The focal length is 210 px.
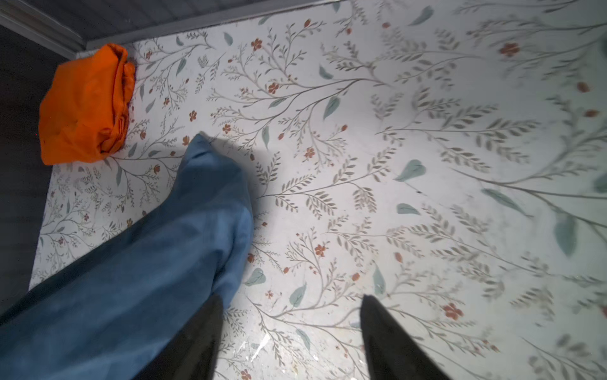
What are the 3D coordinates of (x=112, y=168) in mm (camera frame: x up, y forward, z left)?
(30, 409, 347)

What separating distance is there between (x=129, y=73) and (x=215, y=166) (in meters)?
0.28

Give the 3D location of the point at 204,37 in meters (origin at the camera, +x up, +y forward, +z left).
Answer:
(0.233, 0.359, 0.150)

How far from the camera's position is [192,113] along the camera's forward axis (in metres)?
0.35

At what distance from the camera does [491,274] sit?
19.9 centimetres

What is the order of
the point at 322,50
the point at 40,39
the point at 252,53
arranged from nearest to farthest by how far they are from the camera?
the point at 322,50
the point at 252,53
the point at 40,39

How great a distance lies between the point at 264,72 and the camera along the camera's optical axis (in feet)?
1.02

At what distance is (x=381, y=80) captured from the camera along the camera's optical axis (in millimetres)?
252

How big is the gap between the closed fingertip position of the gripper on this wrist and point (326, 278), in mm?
168

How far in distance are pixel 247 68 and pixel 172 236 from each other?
243 mm

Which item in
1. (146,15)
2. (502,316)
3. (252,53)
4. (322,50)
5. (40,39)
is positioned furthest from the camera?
(40,39)

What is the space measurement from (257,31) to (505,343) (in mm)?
445

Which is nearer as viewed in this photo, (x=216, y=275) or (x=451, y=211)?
(x=451, y=211)

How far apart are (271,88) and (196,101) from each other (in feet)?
0.45

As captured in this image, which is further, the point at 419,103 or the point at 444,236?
the point at 419,103

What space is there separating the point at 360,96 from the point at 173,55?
0.34m

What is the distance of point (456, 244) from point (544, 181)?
8.9 cm

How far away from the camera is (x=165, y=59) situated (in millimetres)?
387

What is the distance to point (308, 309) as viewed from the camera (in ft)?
0.83

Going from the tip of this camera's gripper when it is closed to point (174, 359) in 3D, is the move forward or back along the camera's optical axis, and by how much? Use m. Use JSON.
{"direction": "back", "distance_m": 0.033}

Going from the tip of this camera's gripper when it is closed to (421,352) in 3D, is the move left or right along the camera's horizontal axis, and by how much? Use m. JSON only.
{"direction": "right", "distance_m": 0.039}

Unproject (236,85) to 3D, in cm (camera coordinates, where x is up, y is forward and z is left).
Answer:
(14.2, 32.6, 8.7)

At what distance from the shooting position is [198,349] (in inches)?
2.80

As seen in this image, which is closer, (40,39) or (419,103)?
(419,103)

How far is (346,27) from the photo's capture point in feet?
0.90

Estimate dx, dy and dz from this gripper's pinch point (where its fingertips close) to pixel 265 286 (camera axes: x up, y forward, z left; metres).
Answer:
(-0.072, 0.180, 0.035)

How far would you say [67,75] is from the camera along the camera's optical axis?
17.64 inches
